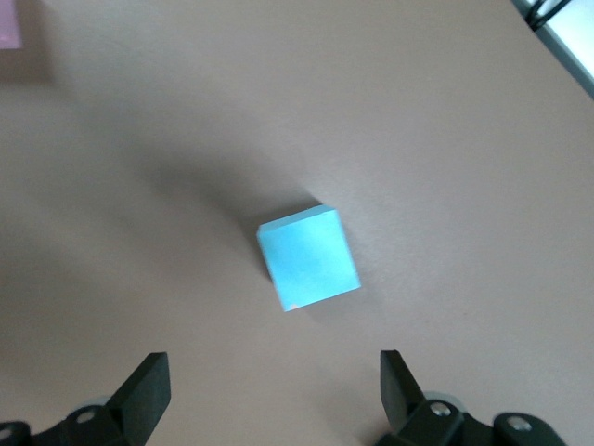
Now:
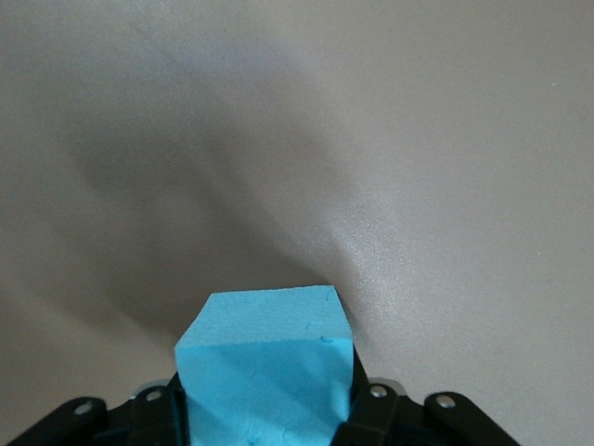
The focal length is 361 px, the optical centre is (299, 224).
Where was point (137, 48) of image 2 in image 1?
[205, 98]
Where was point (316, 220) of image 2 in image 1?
[313, 174]
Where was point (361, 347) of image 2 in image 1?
[350, 241]
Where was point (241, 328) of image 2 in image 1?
[286, 223]
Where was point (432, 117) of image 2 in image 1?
[367, 107]
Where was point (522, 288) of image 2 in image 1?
[435, 194]
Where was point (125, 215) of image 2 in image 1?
[211, 187]
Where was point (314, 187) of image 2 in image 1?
[309, 156]
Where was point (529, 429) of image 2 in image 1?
[455, 276]
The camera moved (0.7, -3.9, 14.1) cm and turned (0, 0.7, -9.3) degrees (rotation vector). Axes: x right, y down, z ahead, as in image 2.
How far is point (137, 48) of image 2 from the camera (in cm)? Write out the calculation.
Same point in image 1: (205, 98)
Lens distortion: small
Without the rotation = (205, 98) rotated by (0, -0.7, 9.3) degrees = (222, 84)
Parallax in x = 222 − 137 = 85 px
Pixels from centre = 222 − 299 = -77 px
Depth = (focal length × move right − pixels from centre × move ahead) / parallax = (361 × 0.7 − (-77) × 14.1) / 85 = (252.7 − (-1085.7)) / 85 = 1338.4 / 85 = 15.7 cm
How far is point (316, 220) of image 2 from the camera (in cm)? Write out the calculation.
Same point in image 1: (313, 174)
Lens distortion: small
Without the rotation = (313, 174) rotated by (0, -0.7, 9.3) degrees = (316, 177)
Parallax in y = 177 − 220 = -43 px
Pixels from centre = 177 − 224 = -47 px
Depth = (focal length × move down − pixels from centre × move ahead) / parallax = (361 × (-3.9) − (-47) × 14.1) / (-43) = (-1407.9 − (-662.7)) / (-43) = -745.2 / (-43) = 17.3 cm
